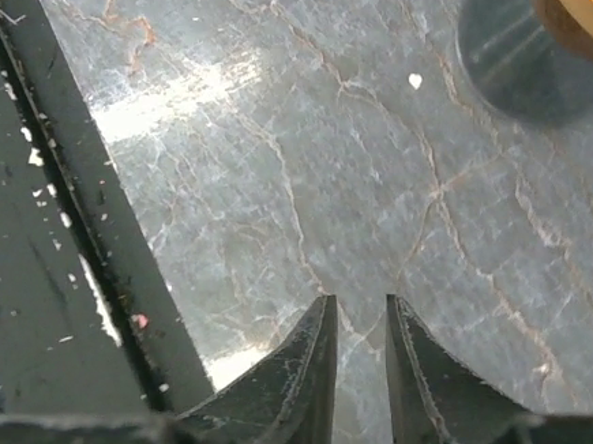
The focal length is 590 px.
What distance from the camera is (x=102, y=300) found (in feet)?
0.94

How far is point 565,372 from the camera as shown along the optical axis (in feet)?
0.92

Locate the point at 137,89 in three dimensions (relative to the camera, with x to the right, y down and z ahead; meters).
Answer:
(-0.074, -0.063, 0.292)

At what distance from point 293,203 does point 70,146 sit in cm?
10.9

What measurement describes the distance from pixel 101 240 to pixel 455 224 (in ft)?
0.56

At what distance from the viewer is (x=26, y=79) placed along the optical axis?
295 millimetres

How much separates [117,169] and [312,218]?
0.10m

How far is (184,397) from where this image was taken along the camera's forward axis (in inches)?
11.35

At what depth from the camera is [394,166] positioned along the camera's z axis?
288 mm

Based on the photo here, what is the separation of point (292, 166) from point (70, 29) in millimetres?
123

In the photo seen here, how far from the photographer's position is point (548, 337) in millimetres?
282

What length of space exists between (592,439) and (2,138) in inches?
12.00

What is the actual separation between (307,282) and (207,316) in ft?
0.16

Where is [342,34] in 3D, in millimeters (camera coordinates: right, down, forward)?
(24, -92, 291)

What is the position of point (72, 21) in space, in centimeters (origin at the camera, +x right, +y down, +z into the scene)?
(-10.4, -9.5, 29.4)

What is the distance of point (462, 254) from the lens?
28.5 centimetres

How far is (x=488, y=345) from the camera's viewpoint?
0.28 metres

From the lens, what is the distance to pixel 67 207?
0.29 m
